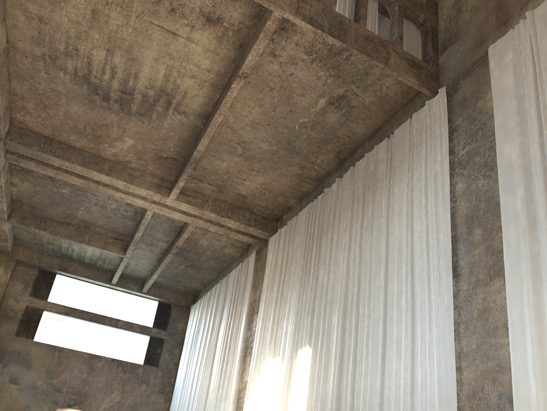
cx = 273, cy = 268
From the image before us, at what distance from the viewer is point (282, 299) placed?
1295 cm

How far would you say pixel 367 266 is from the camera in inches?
374

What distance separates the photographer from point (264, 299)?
14029 millimetres

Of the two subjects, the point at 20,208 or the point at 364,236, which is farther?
the point at 20,208

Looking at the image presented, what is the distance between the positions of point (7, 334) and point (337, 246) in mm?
15493

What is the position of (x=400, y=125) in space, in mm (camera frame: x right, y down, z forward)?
(2691, -3028, 9916)

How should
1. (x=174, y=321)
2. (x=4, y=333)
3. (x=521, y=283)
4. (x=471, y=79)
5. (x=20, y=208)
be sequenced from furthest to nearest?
(x=174, y=321)
(x=4, y=333)
(x=20, y=208)
(x=471, y=79)
(x=521, y=283)

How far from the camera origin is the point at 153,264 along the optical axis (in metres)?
20.3

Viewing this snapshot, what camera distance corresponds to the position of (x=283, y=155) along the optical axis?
12.4 meters

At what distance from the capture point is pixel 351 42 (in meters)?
8.55

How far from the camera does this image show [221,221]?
49.1ft

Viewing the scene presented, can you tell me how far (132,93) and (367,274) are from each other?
6931 millimetres

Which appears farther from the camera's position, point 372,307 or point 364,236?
point 364,236

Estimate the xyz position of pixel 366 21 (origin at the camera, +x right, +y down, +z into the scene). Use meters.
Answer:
(1.78, -4.73, 8.96)

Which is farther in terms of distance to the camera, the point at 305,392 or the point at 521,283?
the point at 305,392

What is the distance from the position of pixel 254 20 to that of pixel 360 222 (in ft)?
14.8

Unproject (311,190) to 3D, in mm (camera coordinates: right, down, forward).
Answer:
(1115, -2297, 13702)

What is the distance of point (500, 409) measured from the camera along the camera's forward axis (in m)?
5.97

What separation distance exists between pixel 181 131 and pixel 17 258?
12.3 metres

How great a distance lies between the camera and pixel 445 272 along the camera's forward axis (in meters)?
7.38

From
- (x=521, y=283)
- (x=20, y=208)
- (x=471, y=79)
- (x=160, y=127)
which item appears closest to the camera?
(x=521, y=283)

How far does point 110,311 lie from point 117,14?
142 feet

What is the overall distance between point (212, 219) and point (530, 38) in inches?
391
